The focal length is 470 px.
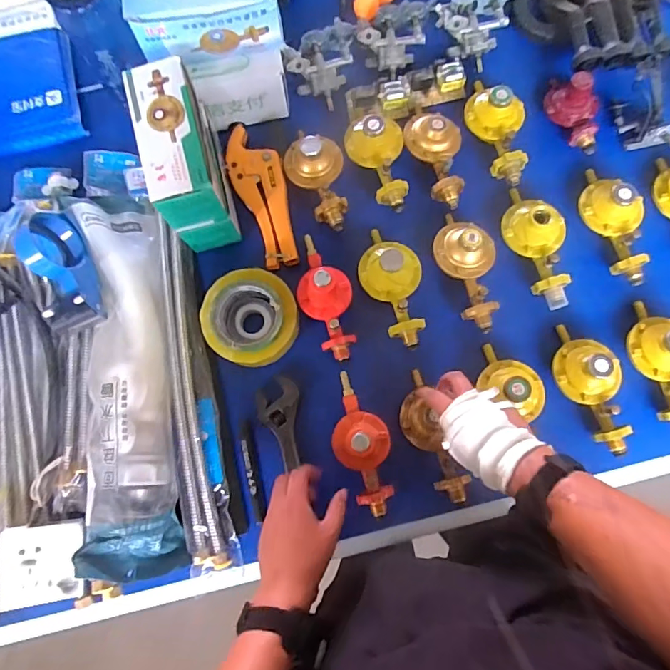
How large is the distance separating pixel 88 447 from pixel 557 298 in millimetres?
631

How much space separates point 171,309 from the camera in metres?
0.651

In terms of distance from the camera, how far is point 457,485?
590 millimetres

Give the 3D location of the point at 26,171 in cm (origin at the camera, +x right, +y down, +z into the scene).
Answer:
(-46.1, -24.5, 70.3)

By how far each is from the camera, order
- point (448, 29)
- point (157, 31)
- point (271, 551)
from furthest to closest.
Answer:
point (448, 29) → point (157, 31) → point (271, 551)

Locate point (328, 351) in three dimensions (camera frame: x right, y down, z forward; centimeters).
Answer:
(-0.9, 2.3, 63.5)

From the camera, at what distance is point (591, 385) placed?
0.599 meters

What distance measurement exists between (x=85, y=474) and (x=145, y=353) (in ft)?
0.528

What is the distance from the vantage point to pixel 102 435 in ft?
1.872

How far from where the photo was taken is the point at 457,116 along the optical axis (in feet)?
2.382

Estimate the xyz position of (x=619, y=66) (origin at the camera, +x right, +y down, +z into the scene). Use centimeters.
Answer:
(41.0, -38.8, 67.9)

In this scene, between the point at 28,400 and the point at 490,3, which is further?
the point at 490,3

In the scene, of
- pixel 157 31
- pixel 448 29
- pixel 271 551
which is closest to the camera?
pixel 271 551

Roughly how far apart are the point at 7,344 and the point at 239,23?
519 mm

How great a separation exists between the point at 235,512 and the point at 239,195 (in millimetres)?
444

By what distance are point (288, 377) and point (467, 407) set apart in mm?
245

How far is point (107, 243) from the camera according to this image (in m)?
0.628

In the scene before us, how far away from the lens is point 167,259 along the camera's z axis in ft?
2.184

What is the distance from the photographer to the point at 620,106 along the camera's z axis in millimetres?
686

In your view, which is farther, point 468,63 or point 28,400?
point 468,63

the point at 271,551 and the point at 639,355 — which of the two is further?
the point at 639,355

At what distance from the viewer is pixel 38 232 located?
600mm

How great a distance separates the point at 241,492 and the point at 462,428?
0.300 metres
